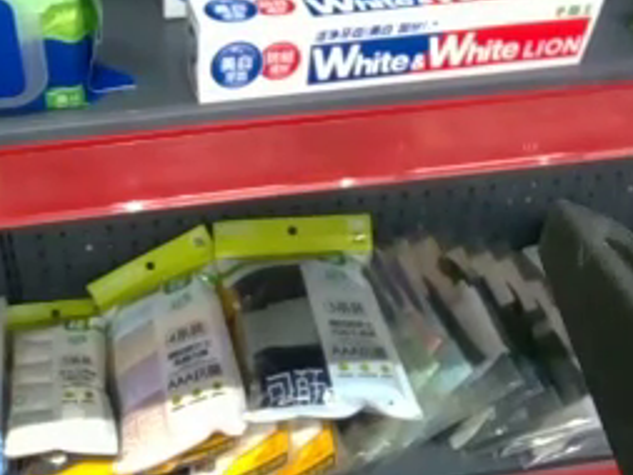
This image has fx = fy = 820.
<question>Answer this for the image: the point at <411, 28> closer to the camera than the point at <233, 261>?</question>
<answer>yes</answer>
<question>Measure how much further back the point at <263, 258> is relative to the point at <431, 103>. (Unit: cm)</question>
<answer>36.4 cm</answer>
<question>Can you tell how far the point at <446, 371> is from the camera, in cm?</question>
<answer>77.4 cm</answer>
<question>distance from the point at <411, 28> to the point at <491, 216>, in cm?</question>
<answer>54.7 cm</answer>
<question>The point at <491, 216> and the point at <191, 191>: which one is nearer to the camera?</question>
<answer>the point at <191, 191></answer>
<question>Measure the straight-line distance from the point at <446, 371> to the point at <431, 103>. (Unit: cm)</question>
<answer>38.5 cm</answer>
